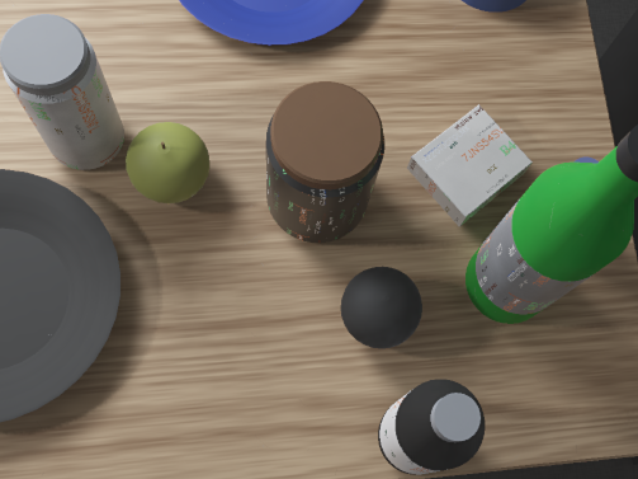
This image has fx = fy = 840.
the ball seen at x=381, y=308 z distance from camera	25.6 in
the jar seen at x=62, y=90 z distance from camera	23.8 in
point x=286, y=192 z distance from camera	25.0 in
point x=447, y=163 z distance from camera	28.7 in
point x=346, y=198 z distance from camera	24.6 in
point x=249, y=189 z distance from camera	29.2 in
